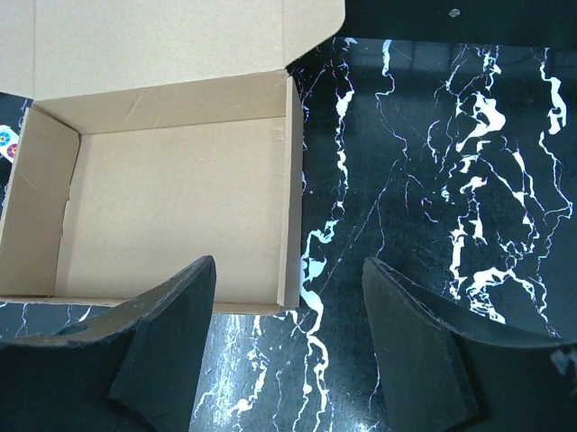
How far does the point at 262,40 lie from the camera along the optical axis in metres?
0.285

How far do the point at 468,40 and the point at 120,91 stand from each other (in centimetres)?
30.8

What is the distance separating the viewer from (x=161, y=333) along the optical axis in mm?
88

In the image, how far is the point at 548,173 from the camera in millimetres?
281

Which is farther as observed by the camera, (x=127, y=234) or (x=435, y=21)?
(x=127, y=234)

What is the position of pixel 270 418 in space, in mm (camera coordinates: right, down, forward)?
(-18, 162, 286)

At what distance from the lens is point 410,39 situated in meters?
0.308

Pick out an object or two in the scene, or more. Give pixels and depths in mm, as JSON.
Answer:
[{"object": "empty tray", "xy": [171, 217], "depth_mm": 342}]

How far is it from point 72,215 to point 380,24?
13.97 inches

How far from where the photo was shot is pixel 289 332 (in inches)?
11.70

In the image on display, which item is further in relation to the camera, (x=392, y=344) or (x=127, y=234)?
(x=127, y=234)

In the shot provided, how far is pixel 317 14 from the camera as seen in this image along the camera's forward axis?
0.264 meters

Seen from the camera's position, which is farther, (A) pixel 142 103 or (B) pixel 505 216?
(A) pixel 142 103

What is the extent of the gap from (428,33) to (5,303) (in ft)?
1.599

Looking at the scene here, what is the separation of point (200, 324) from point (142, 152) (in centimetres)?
29.5

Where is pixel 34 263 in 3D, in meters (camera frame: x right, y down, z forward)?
(-0.247, 0.042, 0.335)

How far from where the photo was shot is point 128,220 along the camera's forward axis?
0.352 meters

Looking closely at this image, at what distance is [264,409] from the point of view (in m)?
0.288
